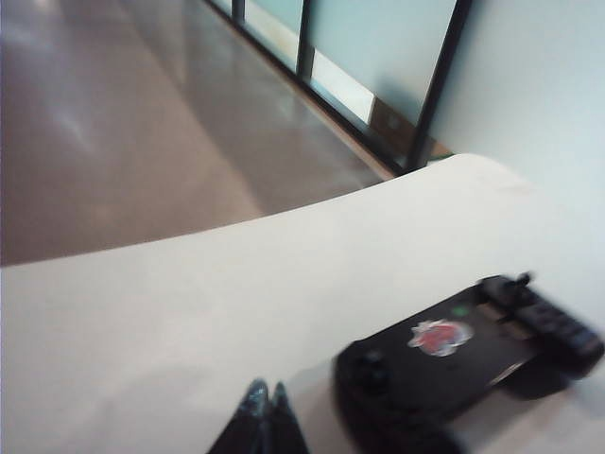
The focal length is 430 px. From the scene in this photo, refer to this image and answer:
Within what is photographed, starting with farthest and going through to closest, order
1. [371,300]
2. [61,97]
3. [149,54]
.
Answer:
[149,54], [61,97], [371,300]

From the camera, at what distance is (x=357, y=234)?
0.480 meters

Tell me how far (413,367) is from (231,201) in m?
1.458

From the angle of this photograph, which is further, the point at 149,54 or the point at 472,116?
the point at 149,54

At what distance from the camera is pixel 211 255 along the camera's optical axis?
425 mm

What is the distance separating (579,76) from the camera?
1203 millimetres

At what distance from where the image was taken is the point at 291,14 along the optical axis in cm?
260.0

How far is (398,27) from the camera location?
1826 millimetres

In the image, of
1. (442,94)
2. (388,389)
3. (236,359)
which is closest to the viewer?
(388,389)

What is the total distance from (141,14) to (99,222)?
2.404m

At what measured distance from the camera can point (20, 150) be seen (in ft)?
5.876

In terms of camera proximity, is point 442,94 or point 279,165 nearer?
point 442,94

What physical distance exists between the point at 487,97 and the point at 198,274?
1396mm

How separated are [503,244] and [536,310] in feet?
0.498

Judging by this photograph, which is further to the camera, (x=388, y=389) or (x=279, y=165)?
(x=279, y=165)

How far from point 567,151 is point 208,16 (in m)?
3.023

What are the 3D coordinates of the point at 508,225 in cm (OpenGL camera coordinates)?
(24.3, 0.3, -52.9)

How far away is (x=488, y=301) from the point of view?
0.377 meters

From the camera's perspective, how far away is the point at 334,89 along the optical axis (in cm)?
244.5

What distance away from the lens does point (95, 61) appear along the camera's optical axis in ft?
8.289

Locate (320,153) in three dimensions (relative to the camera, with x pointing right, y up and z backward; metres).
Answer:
(0.051, 0.362, -2.083)

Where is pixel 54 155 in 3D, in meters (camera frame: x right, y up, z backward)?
(-1.067, 0.302, -1.798)

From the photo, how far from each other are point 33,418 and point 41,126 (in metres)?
2.040
